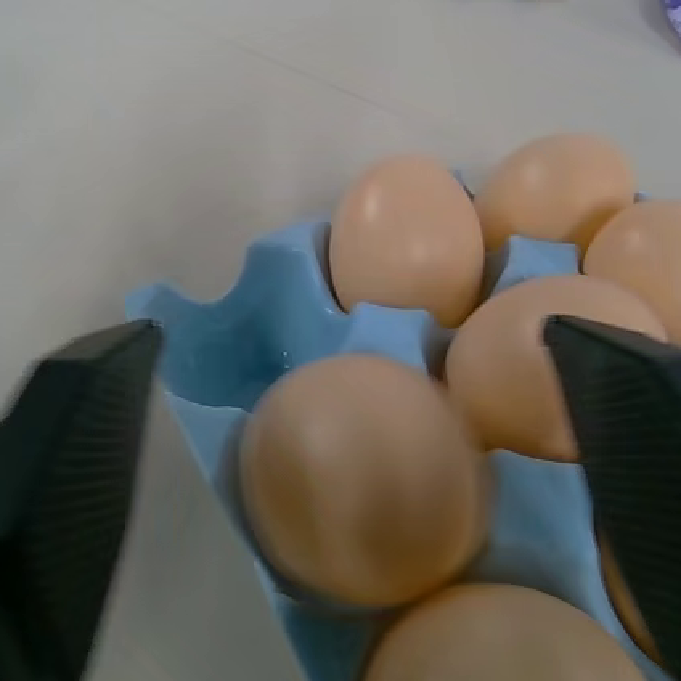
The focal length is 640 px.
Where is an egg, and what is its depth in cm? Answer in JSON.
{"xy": [363, 476], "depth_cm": 10.6}
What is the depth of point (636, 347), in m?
0.080
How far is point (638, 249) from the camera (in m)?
0.147
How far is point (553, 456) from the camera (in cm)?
12.1
